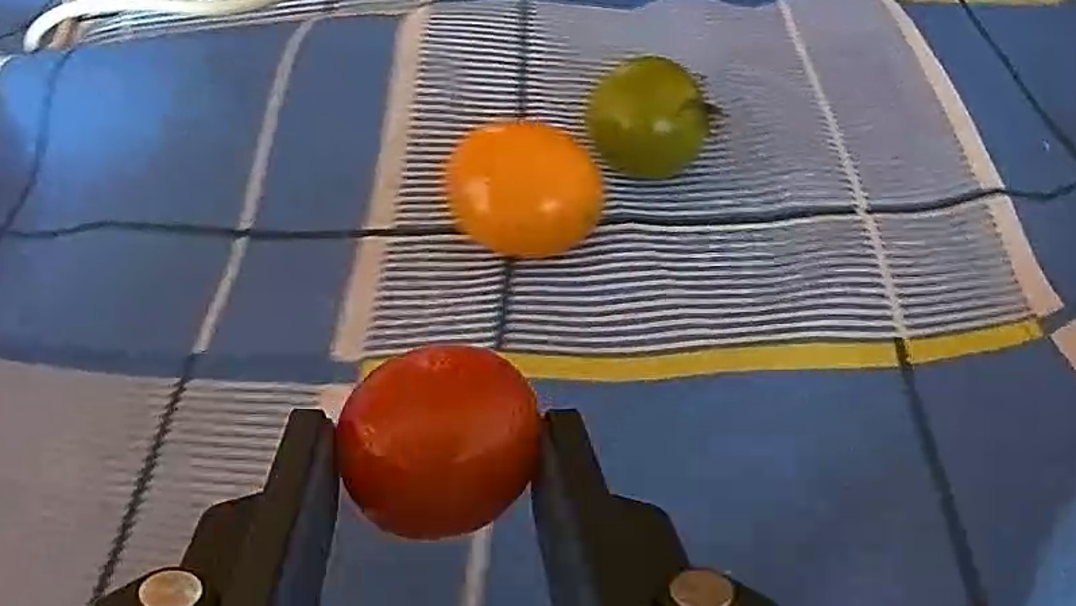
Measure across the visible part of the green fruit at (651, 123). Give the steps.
Real size ≈ 3.3 cm
Endpoints: (604, 75), (692, 164)
Apparent size = √((692 - 604)² + (164 - 75)²) = 125 px
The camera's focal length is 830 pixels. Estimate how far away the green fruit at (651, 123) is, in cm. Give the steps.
Distance = focal length · real size / apparent size = 830 · 3.3 / 125 = 21.9 cm
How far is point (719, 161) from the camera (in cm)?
22.3
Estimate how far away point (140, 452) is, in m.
0.183
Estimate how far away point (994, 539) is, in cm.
12.1
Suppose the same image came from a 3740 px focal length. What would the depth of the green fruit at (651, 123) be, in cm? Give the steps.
Distance = focal length · real size / apparent size = 3740 · 3.3 / 125 = 98.7 cm
